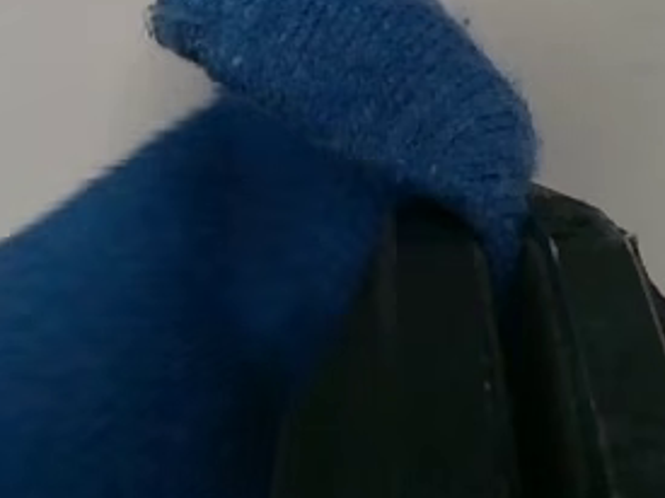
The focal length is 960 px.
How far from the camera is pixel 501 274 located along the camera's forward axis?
7.7 cm

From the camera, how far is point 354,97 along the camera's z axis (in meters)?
0.083

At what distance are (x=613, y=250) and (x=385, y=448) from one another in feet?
0.082

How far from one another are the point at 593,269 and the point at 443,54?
0.024 meters

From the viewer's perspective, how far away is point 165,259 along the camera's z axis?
10.3cm

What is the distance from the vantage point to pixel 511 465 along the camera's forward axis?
2.40 inches

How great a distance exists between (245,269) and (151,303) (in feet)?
0.035

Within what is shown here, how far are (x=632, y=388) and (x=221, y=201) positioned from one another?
0.170 feet

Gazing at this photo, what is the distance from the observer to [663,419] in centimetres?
6.3

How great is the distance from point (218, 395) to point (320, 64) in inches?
1.42

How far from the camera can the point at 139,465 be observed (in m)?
0.099

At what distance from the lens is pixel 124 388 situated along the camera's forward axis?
0.100 meters

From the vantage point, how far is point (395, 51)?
8.3cm

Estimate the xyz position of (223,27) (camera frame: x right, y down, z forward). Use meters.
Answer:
(-0.010, -0.020, 0.086)

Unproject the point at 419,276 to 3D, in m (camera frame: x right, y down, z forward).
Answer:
(0.007, 0.002, 0.072)

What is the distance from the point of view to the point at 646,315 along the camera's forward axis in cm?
6.9

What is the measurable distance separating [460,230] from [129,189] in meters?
0.046

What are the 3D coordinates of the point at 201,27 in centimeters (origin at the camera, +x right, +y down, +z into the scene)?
(-1.2, -2.0, 8.7)
